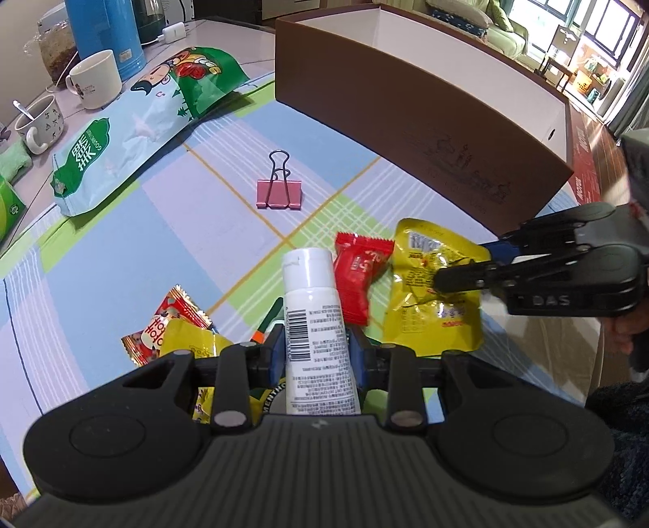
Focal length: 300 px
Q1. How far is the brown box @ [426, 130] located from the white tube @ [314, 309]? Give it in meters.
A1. 0.215

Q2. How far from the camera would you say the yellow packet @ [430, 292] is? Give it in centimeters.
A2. 21.3

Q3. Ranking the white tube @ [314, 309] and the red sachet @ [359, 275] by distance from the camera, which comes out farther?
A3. red sachet

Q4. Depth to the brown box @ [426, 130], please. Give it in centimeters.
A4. 25.9

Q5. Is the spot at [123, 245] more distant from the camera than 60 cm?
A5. no

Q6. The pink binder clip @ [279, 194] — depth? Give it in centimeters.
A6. 27.0

